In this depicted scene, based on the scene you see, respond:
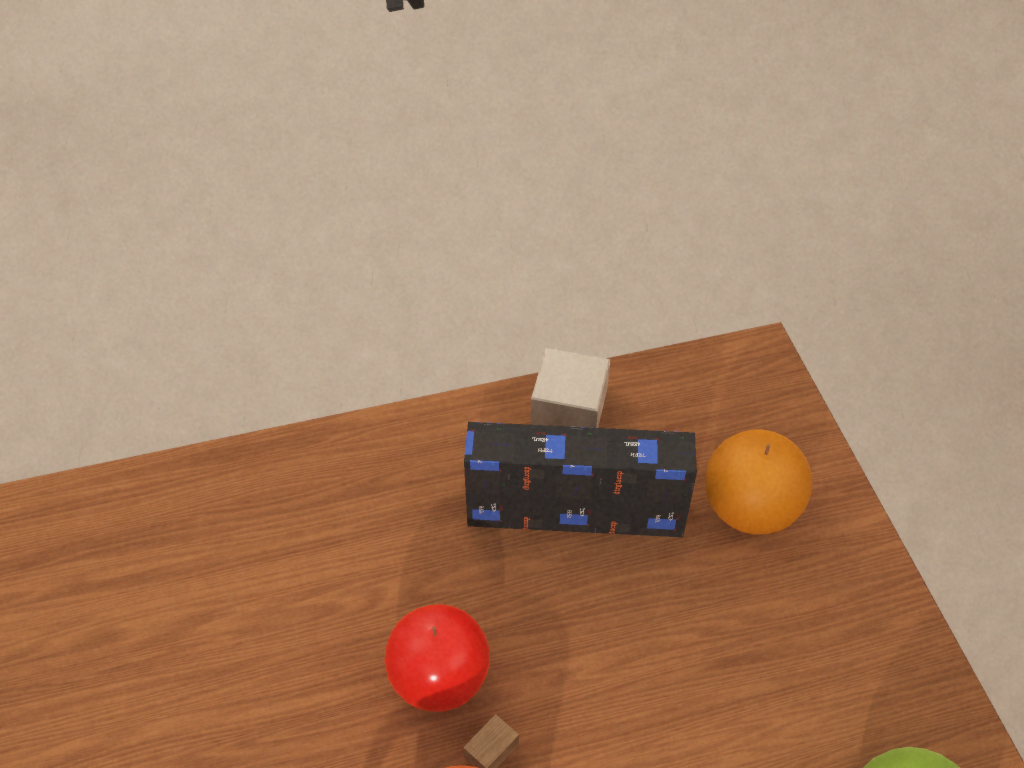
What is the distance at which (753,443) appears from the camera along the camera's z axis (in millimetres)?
892

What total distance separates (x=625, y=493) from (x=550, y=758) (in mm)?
197

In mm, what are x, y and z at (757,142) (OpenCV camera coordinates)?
(472, -464, 2280)

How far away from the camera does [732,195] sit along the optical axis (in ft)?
7.17

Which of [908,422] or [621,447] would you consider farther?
[908,422]

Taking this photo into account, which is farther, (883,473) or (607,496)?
(883,473)

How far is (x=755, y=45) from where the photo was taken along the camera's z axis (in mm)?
2476

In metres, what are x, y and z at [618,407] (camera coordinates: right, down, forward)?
(0.090, 0.020, 1.006)

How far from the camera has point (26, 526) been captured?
0.93 m

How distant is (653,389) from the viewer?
1.02 meters

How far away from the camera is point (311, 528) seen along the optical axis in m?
0.93

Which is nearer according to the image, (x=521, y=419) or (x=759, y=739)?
(x=759, y=739)

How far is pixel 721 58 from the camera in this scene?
8.031 ft

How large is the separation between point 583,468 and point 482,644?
0.14 meters

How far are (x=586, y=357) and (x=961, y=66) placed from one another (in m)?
1.79

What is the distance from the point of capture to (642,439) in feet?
2.87

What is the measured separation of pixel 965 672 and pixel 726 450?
23.2 cm
